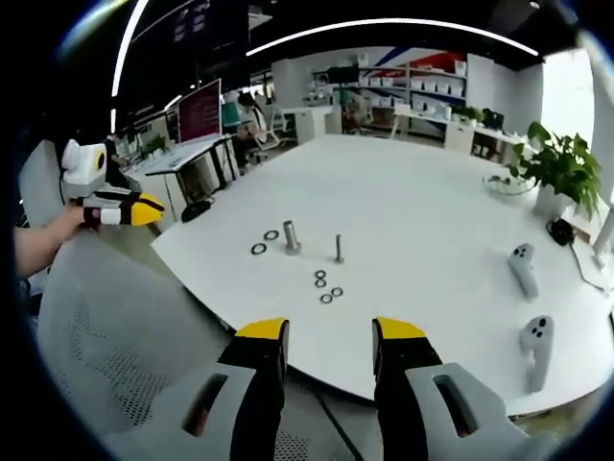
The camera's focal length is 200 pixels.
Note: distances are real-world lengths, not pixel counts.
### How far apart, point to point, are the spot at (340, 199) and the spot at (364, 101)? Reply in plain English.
Around 491.7 cm, point to point.

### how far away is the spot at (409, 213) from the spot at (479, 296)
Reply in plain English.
Straight line: 26.5 cm.

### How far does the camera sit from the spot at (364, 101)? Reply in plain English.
Roughly 421.0 cm.

